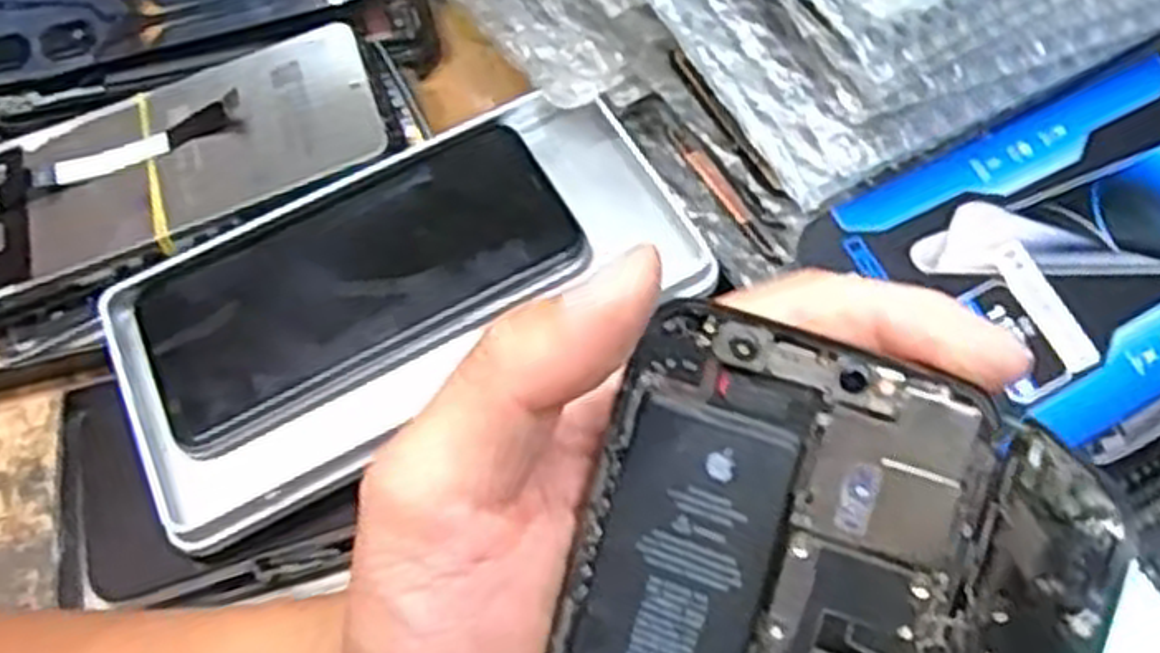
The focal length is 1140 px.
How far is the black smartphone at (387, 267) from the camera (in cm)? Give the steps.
Edge pixels: (152, 379), (548, 178)
Physical size across the view ~ 14.7 cm
Size in pixels = sqrt((548 - 152)**2 + (379 - 178)**2) = 444 px
Distance = focal length * physical size / size in pixels = 1140 * 14.7 / 444 = 37.7 cm
